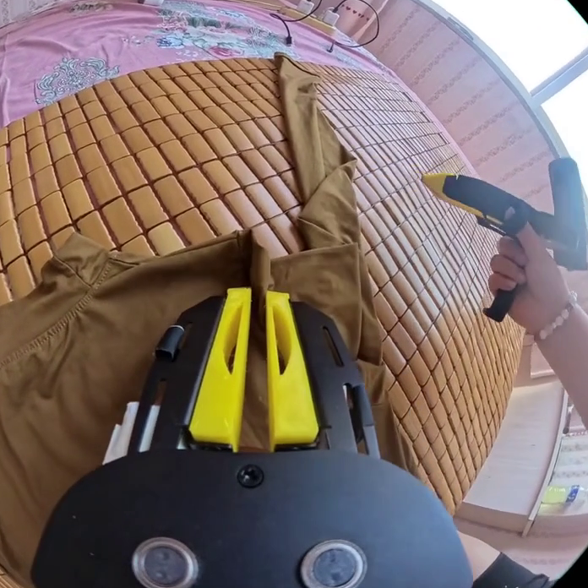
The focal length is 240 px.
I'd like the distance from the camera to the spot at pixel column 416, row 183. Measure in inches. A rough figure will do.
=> Depth: 15 in.
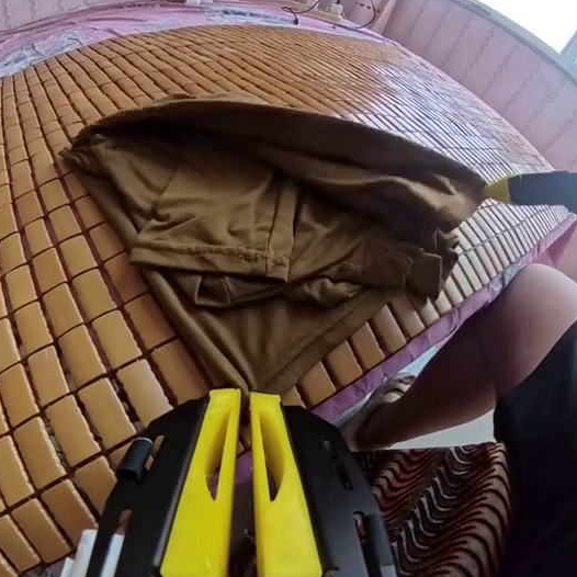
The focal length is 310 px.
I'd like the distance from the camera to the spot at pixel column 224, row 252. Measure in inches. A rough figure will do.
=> Depth: 8 in.
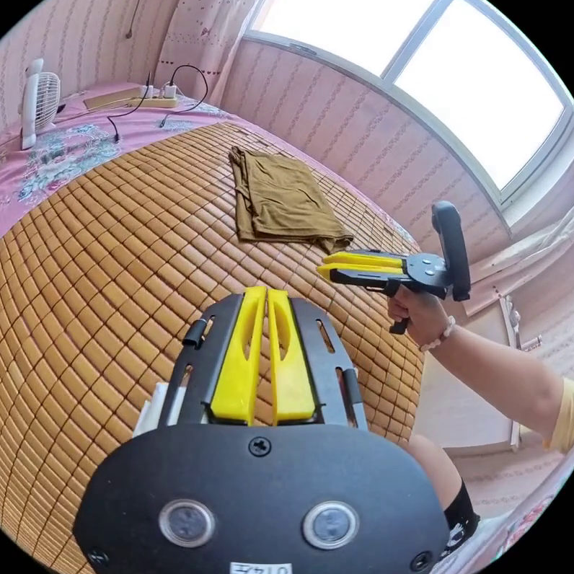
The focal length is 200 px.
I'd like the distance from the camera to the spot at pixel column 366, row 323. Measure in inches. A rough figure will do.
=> Depth: 14 in.
